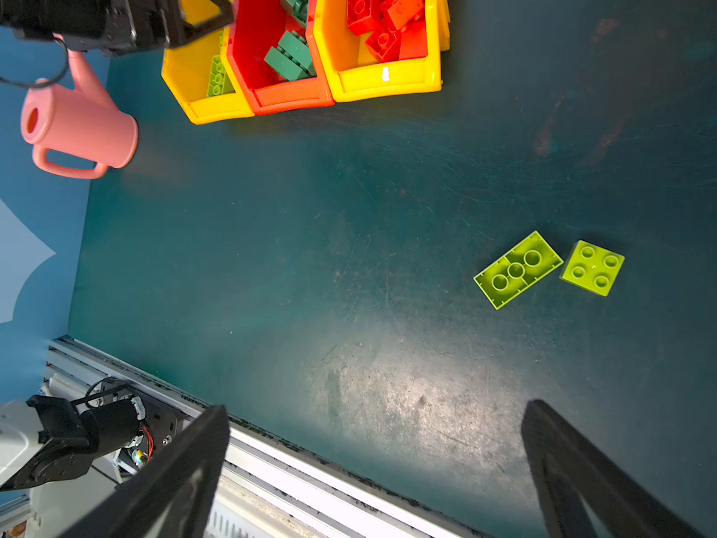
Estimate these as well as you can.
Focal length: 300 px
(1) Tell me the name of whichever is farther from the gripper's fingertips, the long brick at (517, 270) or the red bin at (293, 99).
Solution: the red bin
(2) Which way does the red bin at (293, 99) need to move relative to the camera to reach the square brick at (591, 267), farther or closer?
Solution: closer
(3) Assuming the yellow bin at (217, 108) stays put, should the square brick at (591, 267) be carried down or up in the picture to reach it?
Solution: up
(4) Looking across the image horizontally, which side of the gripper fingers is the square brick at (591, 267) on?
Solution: right
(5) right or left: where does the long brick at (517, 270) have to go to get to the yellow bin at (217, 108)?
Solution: left
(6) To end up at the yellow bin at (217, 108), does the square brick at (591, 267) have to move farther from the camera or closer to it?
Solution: farther
